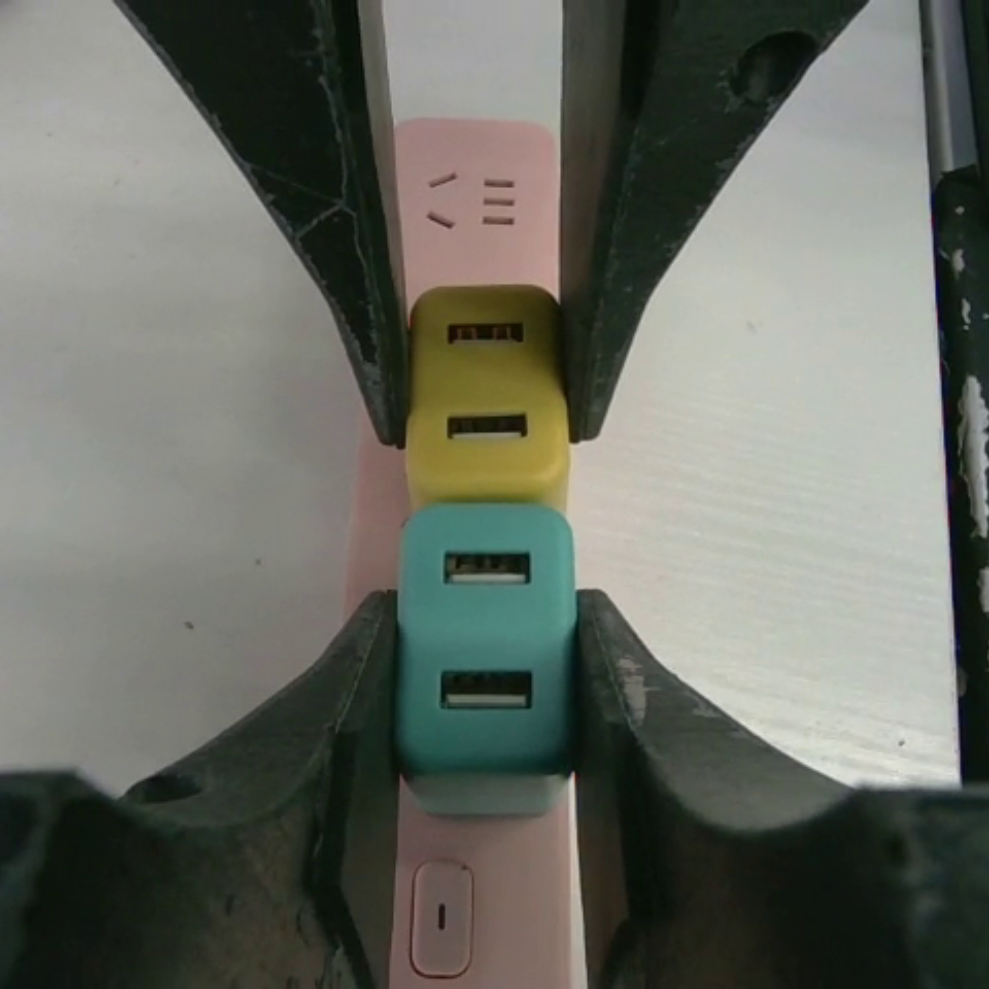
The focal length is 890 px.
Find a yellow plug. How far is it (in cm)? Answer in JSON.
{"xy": [487, 427], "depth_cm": 14.1}
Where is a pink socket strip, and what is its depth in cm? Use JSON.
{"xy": [474, 165], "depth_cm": 22.6}
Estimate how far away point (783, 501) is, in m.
0.219
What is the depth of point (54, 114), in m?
0.267
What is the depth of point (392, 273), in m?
0.113
